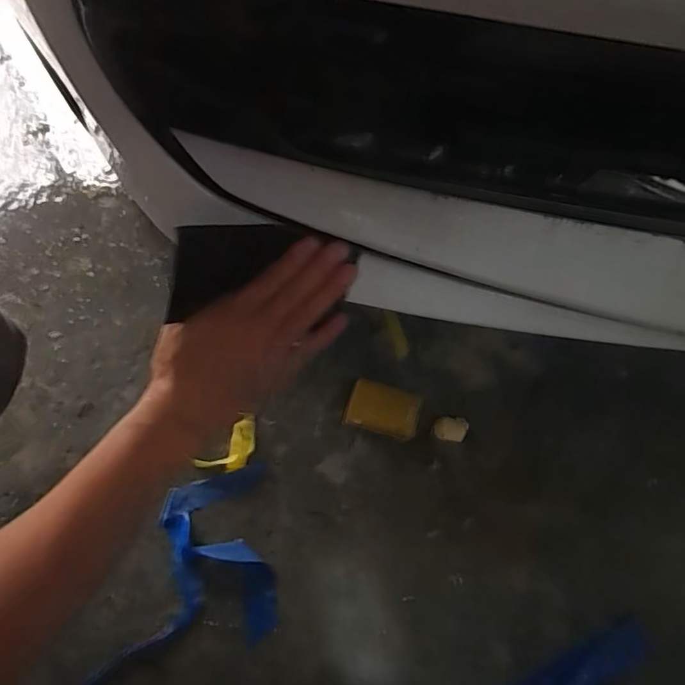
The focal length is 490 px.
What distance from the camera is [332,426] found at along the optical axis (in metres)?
0.55

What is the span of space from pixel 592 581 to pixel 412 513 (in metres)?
0.17

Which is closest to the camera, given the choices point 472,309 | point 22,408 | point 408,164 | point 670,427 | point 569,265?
point 408,164

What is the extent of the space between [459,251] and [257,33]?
17.9cm

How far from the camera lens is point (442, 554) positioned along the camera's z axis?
1.569ft

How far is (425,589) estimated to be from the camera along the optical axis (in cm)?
46.4

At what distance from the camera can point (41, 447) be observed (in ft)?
1.79

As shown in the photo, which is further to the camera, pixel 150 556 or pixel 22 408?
pixel 22 408

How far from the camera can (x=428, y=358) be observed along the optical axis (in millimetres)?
592

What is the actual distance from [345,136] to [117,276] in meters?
0.51

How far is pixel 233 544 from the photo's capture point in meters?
0.48

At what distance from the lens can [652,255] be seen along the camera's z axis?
0.30m

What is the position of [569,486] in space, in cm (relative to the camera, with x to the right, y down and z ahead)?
(23.2, 14.7, 50.3)

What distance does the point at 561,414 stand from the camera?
54.7 centimetres

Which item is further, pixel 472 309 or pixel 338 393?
pixel 338 393

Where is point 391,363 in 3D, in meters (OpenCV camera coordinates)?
(0.058, 0.025, 0.584)

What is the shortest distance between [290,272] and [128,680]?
0.40 metres

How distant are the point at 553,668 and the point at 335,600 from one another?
198 mm

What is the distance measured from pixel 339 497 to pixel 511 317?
0.26 metres

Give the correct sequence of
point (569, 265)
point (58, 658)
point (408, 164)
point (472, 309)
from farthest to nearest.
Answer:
1. point (58, 658)
2. point (472, 309)
3. point (569, 265)
4. point (408, 164)

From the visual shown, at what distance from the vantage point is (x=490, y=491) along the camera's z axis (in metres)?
0.51

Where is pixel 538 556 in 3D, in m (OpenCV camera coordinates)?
(0.188, 0.205, 0.472)
